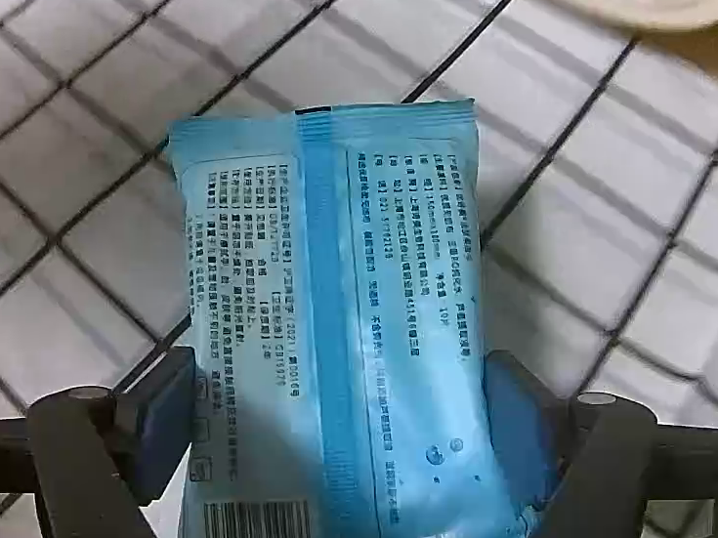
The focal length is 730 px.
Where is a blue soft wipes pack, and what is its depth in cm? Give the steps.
Location: (340, 442)
Edges: (195, 344), (483, 337)
Span in pixels = sqrt((483 - 195)**2 + (344 - 337)**2) = 288 px
True span ~ 5.2 cm
Depth = focal length * true span / span in pixels = 730 * 5.2 / 288 = 13.2 cm
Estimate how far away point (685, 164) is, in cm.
22.2
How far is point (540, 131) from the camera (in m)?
0.228
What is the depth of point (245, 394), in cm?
12.5
